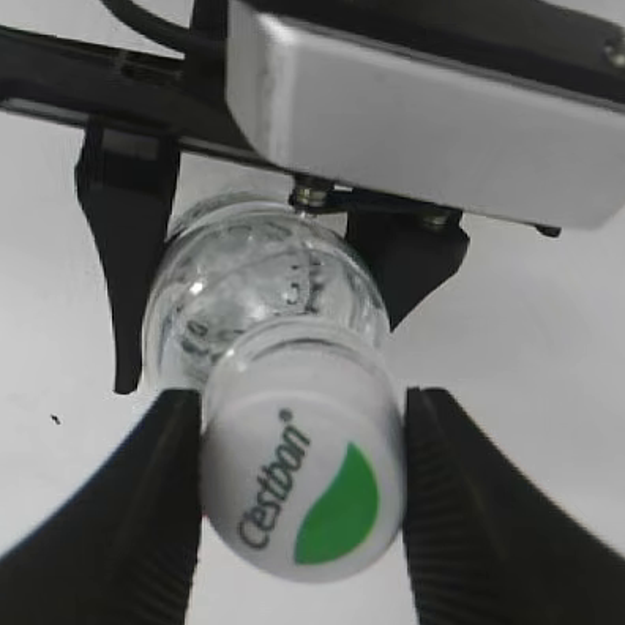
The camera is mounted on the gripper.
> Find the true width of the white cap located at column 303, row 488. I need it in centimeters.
2.9 cm
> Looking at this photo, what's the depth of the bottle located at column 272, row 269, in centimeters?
17.0 cm
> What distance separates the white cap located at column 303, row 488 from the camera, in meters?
0.108 m
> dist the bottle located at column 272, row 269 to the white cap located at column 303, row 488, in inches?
2.7 in
